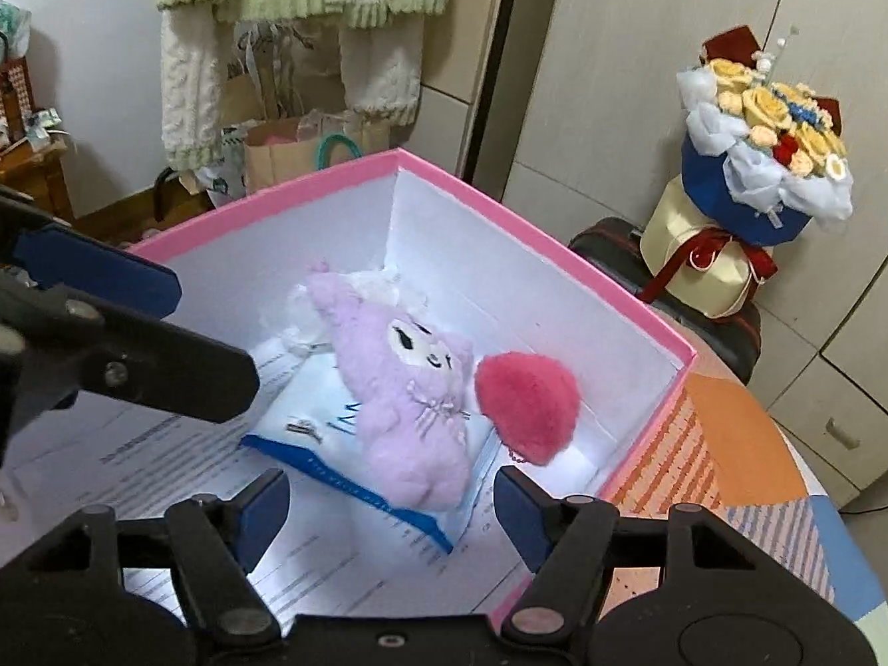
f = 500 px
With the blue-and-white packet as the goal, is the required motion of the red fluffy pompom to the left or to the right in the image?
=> left
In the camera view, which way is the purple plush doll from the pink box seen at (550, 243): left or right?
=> left
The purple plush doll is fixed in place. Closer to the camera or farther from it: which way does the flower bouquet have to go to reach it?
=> closer
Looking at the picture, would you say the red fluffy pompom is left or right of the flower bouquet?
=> left
